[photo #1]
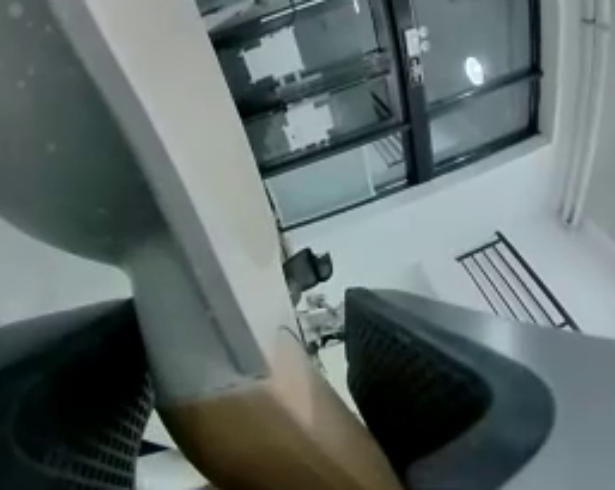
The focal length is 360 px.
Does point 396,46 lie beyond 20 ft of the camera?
no
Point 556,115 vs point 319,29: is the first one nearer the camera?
no
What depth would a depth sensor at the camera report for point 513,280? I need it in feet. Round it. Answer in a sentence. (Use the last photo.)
The distance between the lens and point 513,280 is 15 ft.
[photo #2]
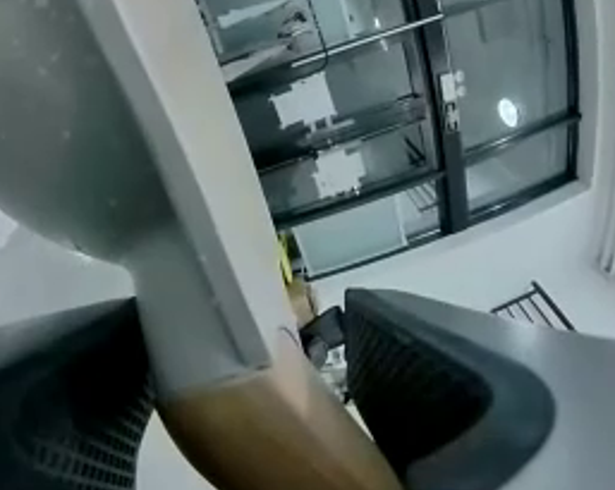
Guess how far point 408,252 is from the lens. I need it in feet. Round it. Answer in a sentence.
Point 408,252 appears at a camera distance of 14 ft.
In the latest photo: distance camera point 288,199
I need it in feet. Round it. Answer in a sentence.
Point 288,199 appears at a camera distance of 12 ft.
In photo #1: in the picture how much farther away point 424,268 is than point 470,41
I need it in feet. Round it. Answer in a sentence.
The distance from the camera to point 424,268 exceeds that to point 470,41 by 6 ft.
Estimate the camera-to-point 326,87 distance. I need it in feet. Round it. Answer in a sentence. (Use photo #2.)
From where the picture was taken, point 326,87 is about 9 ft away.
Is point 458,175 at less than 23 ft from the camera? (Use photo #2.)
yes
